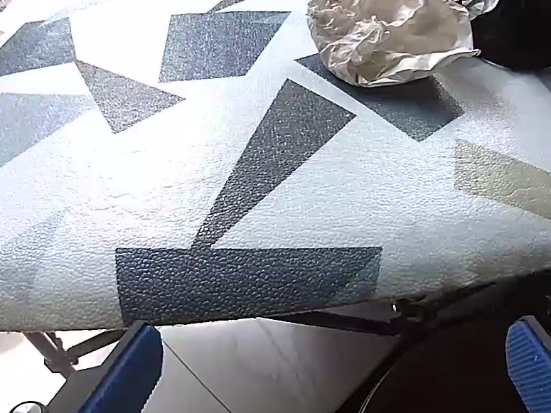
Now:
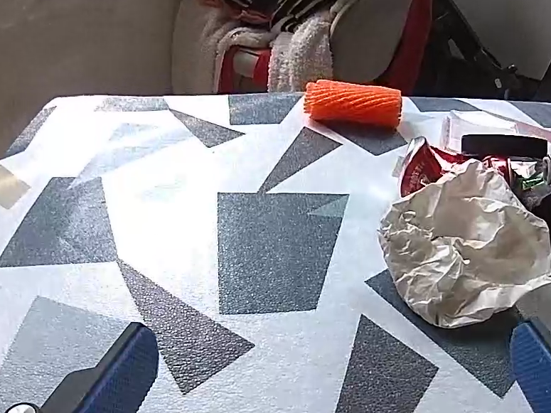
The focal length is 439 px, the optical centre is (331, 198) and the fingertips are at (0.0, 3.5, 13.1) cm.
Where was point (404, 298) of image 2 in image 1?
[328, 65]
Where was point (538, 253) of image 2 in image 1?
[459, 33]
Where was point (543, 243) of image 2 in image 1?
[463, 24]
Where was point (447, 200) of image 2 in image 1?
out of view
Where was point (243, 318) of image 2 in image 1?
[179, 83]
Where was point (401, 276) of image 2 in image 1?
[324, 46]
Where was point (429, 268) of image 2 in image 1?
[351, 38]
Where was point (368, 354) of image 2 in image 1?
[288, 103]
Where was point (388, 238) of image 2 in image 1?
[314, 16]
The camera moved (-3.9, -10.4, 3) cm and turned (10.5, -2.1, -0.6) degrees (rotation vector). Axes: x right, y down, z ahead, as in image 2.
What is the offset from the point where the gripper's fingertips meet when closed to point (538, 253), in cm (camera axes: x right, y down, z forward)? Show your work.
Match in image 1: (459, 33)
Lens distortion: too large to triangulate
Depth by eye: about 28.3 cm
Right of the camera: about 14.6 cm
Down from the camera: about 3.9 cm
From the fingertips = (right, down, depth) - fingertips = (14.6, 3.9, 28.3) - (0.0, 3.5, 13.1) = (14.6, 0.4, 15.2) cm
Would the fingertips close on that exact spot? no
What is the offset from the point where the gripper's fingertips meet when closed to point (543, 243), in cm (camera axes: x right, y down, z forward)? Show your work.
Match in image 1: (463, 24)
Lens distortion: too large to triangulate
Depth by eye: about 28.3 cm
Right of the camera: about 15.0 cm
Down from the camera: about 3.2 cm
From the fingertips = (right, down, depth) - fingertips = (15.0, 3.2, 28.3) - (0.0, 3.5, 13.1) = (15.0, -0.3, 15.2) cm
Would the fingertips close on that exact spot? no
